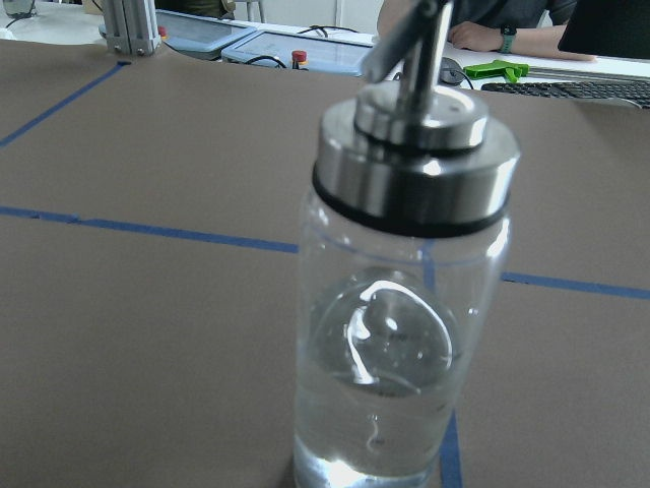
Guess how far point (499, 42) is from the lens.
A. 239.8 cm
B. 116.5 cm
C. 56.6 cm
B.
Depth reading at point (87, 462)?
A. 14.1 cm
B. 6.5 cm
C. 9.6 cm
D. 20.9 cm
D.
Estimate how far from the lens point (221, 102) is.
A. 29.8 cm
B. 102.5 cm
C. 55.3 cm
C.
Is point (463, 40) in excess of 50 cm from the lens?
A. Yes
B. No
A.
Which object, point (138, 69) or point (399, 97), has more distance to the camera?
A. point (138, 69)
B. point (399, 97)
A.
